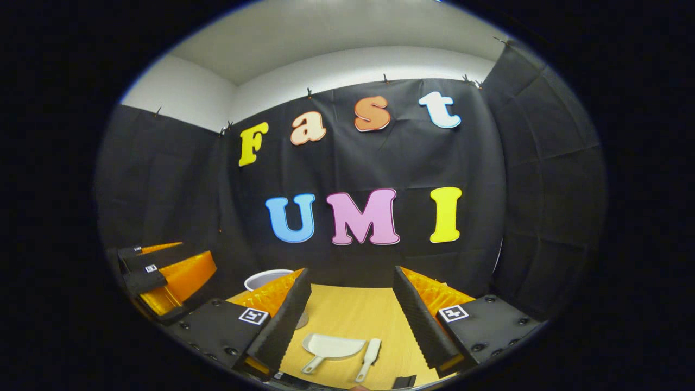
how far past point column 473, row 132 is point column 266, row 229, depth-wise
Measure in inches. Answer: 9.6 in
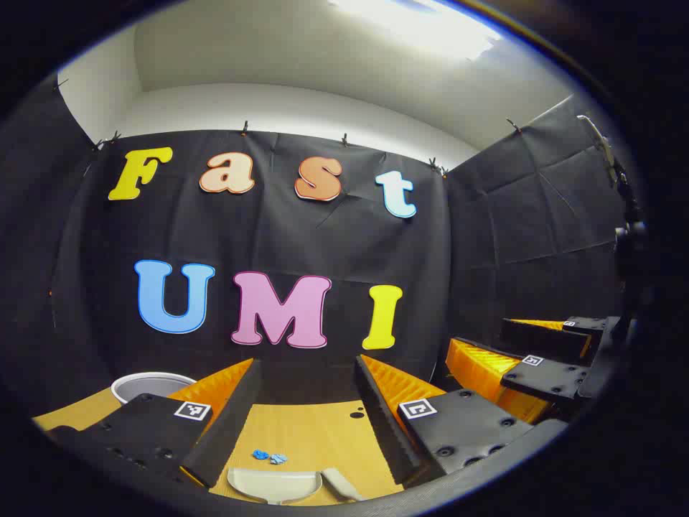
how far past point column 231, row 251 is point column 439, row 199, depth-wise
Measure in inches. Answer: 10.8 in
